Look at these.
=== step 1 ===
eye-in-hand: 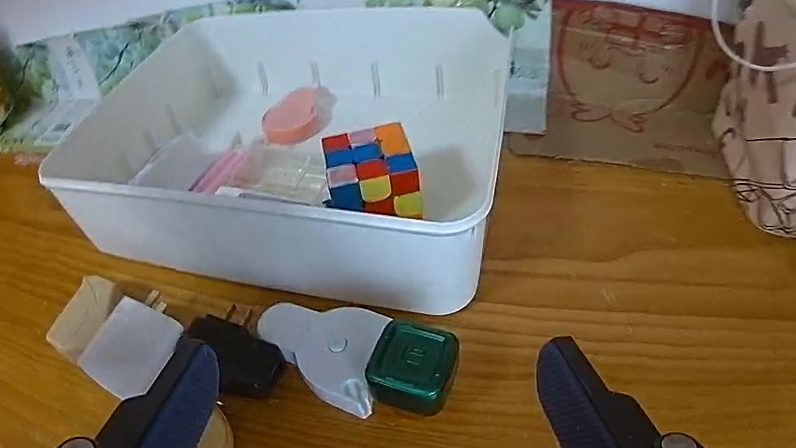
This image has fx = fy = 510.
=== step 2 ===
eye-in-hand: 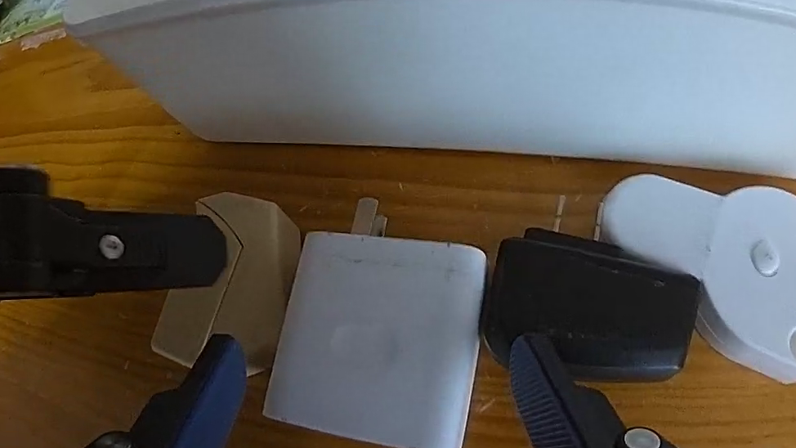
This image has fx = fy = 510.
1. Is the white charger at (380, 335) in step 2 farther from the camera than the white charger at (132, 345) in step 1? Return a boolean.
false
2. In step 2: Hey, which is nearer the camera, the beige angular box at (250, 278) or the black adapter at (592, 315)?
the black adapter
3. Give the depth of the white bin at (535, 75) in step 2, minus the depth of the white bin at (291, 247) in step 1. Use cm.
-14.1 cm
